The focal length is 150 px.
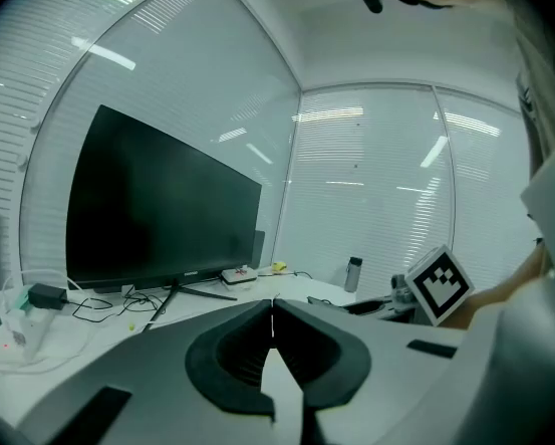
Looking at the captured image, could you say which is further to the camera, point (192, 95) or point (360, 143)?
point (360, 143)

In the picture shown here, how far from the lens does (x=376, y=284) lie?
2.690ft

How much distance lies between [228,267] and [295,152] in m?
1.057

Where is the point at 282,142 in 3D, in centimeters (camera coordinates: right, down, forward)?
(4.1, -60.7, 107.3)

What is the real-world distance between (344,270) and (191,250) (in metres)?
0.901

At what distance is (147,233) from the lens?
0.924 feet

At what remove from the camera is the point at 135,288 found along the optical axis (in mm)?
339

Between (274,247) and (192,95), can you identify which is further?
(274,247)

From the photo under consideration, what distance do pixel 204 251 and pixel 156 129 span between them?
0.363 metres

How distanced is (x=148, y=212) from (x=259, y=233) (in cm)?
64.1

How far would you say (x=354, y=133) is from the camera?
3.232 feet

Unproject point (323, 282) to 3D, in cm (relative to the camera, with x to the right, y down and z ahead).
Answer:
(30.1, 38.8, 92.0)

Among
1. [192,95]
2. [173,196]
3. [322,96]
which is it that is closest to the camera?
[173,196]

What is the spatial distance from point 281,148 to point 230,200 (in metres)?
0.762

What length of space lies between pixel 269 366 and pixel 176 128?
2.486ft

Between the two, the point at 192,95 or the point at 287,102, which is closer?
the point at 192,95

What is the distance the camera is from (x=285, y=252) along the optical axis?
113.9 centimetres

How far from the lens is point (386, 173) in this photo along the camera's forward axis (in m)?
0.863

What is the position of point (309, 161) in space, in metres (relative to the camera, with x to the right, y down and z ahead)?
(0.252, -0.479, 1.133)

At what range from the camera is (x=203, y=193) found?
0.417 metres

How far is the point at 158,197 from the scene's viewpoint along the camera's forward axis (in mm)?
299

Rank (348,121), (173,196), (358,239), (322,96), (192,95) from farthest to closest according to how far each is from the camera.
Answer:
(322,96)
(348,121)
(358,239)
(192,95)
(173,196)

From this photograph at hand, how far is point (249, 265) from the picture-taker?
84.6cm
